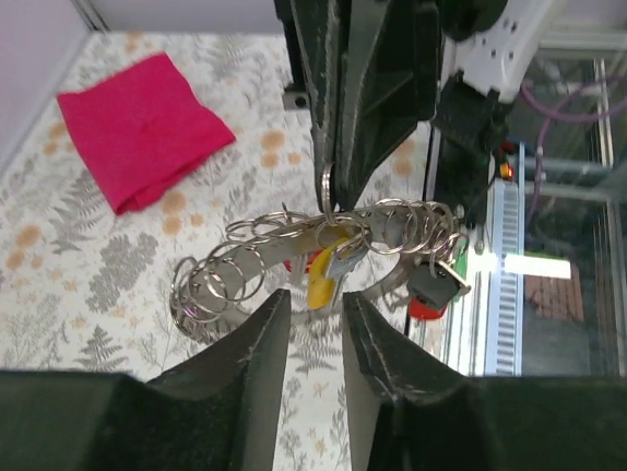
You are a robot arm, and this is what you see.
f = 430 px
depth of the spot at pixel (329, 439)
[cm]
46.5
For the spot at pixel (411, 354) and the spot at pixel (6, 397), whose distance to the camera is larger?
spot at pixel (411, 354)
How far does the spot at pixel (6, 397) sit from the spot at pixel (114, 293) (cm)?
62.2
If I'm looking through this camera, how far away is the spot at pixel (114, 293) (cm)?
59.6
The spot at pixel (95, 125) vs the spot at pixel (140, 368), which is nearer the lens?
spot at pixel (140, 368)
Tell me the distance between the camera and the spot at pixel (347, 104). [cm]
15.0
